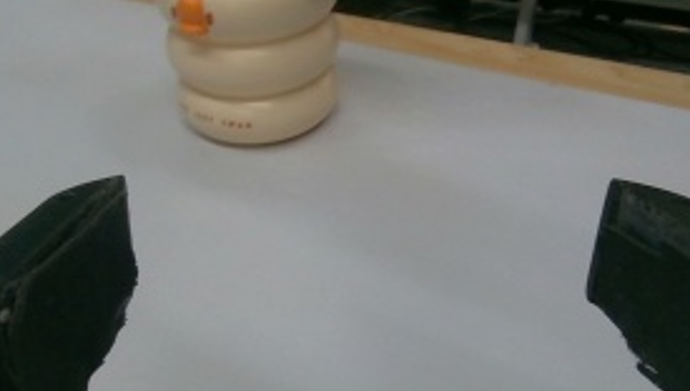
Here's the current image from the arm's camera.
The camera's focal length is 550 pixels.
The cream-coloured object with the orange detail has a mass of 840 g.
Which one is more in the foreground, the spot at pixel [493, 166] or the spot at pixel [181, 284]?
the spot at pixel [181, 284]
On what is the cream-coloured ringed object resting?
It is resting on a flat, pale surface.
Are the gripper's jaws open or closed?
The gripper's jaws are open.
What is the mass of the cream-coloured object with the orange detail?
The cream-coloured object has a mass of 840 g.
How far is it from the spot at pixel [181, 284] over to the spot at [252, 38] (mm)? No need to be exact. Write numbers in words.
one hundred twenty-eight millimetres
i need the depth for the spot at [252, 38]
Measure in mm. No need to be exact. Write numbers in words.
two hundred seventy-five millimetres
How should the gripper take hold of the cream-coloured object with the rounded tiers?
It should centre its jaws around the rounded body and close them gently, keeping the object level as it is lifted.
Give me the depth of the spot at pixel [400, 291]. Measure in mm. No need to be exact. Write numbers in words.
two hundred thirty-seven millimetres
